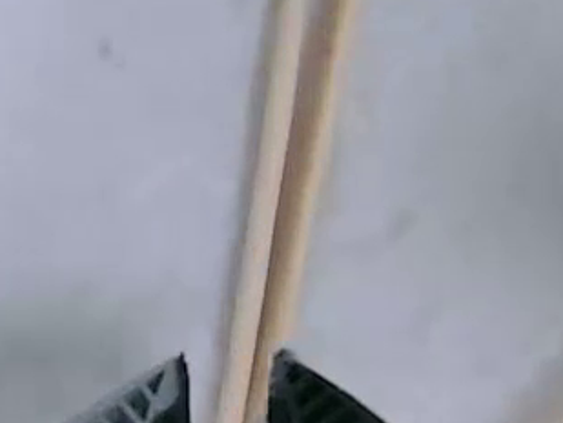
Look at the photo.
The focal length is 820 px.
Q1. Give me the range from the camera to pixel [332, 11]. Reply in plain English.
A1. From the lens, pixel [332, 11] is about 173 mm away.

Q2. Using depth, how far is pixel [332, 11] from pixel [470, 174]? Reply in plain English.
A2. Pixel [332, 11] and pixel [470, 174] are 44 mm apart.

Q3. Depth to pixel [470, 174], please. Reply in plain English.
A3. The camera sees pixel [470, 174] at a depth of 170 mm.

Q4. Measure pixel [19, 403] to pixel [13, 2], straight line. Reply in plain English.
A4. The distance from pixel [19, 403] to pixel [13, 2] is 88 mm.

